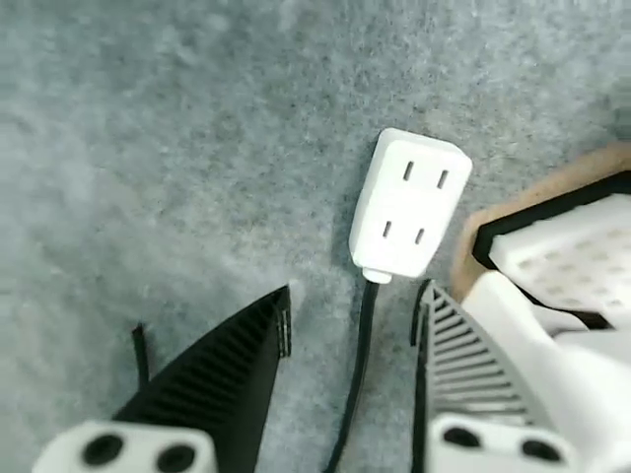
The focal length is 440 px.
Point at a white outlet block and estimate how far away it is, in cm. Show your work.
Pixel: (409, 204)
Endpoints: (382, 283), (430, 138)
Size in the image = sqrt((430 - 382)^2 + (283 - 138)^2) = 153 px
True size ≈ 5.8 cm
Distance = focal length * true size / size in the image = 440 * 5.8 / 153 = 16.7 cm
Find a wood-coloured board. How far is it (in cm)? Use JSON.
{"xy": [525, 199], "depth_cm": 16.9}
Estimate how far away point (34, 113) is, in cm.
15.3
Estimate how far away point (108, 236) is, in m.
0.174
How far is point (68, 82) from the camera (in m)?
0.149
